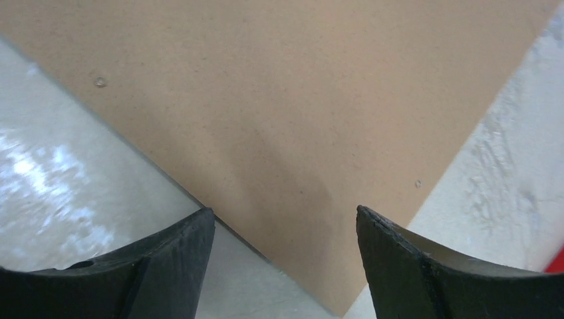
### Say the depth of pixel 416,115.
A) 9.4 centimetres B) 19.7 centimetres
B

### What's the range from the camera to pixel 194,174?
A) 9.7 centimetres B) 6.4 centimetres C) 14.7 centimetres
C

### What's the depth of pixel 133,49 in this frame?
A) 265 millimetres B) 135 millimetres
B

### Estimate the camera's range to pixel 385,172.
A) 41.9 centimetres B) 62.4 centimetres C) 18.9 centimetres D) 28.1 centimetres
C

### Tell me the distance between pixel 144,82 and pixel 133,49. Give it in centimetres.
1.6 centimetres.

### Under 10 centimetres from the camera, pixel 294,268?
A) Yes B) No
B

